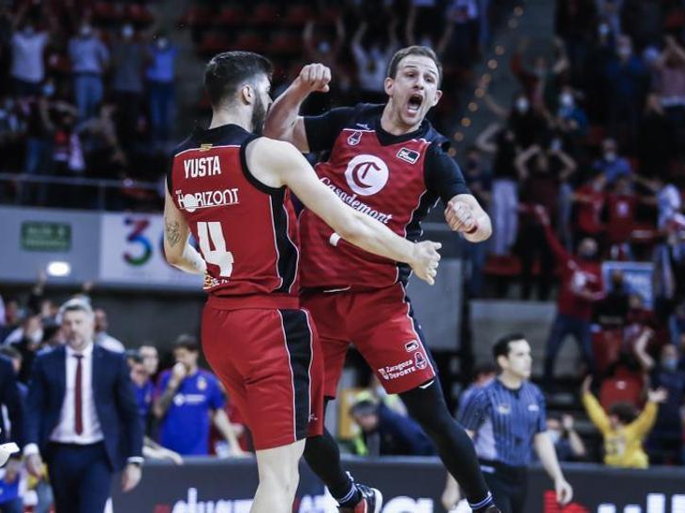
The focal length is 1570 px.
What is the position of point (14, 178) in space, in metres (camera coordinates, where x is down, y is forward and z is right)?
(-1.06, 20.95, -4.43)

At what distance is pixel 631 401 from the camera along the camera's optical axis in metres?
19.2

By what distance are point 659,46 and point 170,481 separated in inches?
598

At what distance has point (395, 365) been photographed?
763cm

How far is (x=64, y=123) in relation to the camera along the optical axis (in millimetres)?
22321

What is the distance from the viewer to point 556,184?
22964 mm

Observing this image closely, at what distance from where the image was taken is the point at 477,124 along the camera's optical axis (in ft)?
84.7

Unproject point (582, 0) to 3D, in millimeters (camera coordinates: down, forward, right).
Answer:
(-4203, 26009, 3925)

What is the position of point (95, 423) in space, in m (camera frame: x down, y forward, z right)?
(1.24, 11.50, -1.83)

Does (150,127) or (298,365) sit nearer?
(298,365)

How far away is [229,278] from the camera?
700cm

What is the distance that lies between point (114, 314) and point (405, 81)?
14.9 m

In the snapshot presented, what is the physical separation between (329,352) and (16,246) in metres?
14.2

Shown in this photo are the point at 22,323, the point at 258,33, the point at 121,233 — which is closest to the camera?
the point at 22,323

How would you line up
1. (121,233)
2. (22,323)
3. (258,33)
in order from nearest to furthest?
(22,323) < (121,233) < (258,33)

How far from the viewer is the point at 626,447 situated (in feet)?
55.1

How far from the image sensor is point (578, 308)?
2061cm

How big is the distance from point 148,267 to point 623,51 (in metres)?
8.40

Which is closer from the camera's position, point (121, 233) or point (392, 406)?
point (392, 406)

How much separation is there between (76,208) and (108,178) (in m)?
0.88

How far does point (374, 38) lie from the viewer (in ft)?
83.3

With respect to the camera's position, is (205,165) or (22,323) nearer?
(205,165)

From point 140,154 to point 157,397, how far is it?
8.73 metres
